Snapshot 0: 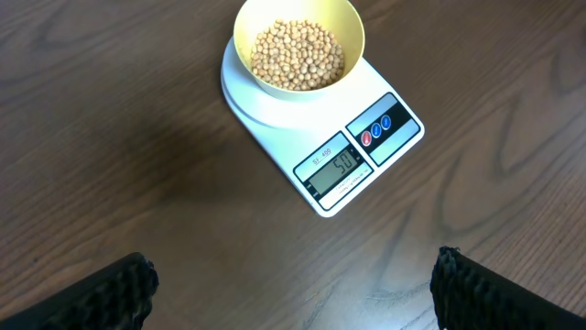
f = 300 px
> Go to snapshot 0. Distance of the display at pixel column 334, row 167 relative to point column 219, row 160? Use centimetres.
The real-world distance between point column 219, row 160 and the display at pixel column 334, row 167 is approximately 12.3 centimetres.
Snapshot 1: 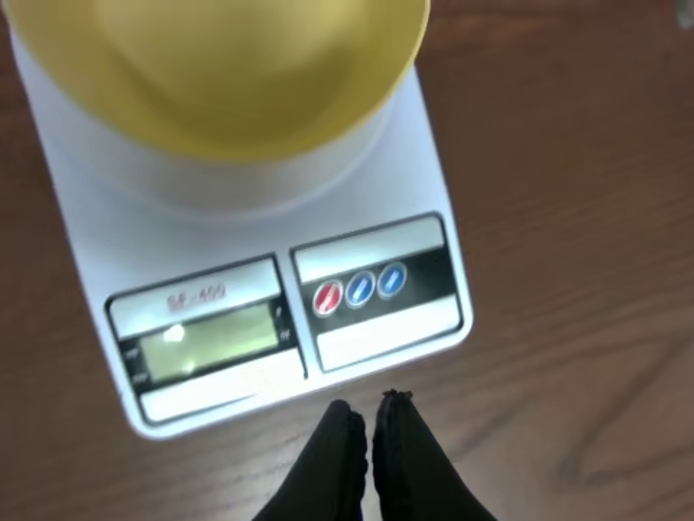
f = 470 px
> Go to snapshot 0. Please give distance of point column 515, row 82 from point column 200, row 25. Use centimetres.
From point column 515, row 82 to point column 200, row 25 it is 39.2 centimetres.
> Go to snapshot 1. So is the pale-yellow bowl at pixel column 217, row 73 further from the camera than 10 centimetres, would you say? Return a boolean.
true
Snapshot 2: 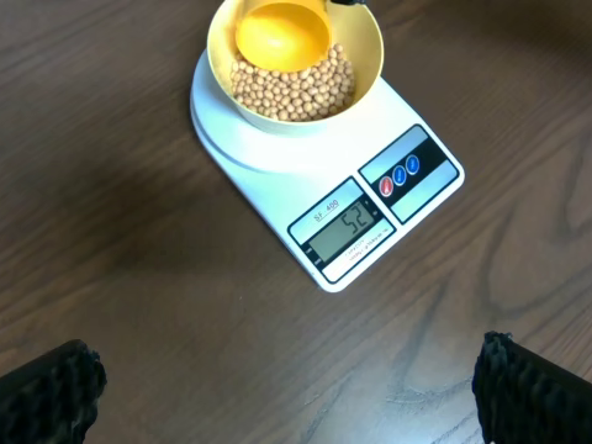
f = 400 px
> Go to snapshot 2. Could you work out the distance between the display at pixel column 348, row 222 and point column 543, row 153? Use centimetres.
The actual distance between the display at pixel column 348, row 222 and point column 543, row 153 is close to 19.1 centimetres.
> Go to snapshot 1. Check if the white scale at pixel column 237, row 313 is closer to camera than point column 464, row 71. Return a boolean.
true
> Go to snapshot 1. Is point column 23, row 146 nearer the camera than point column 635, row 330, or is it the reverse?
Depth-wise, of point column 23, row 146 and point column 635, row 330, the nearer is point column 23, row 146.
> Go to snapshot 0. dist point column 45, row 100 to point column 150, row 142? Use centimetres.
Measured point to point, point column 45, row 100 and point column 150, row 142 are 13.3 centimetres apart.
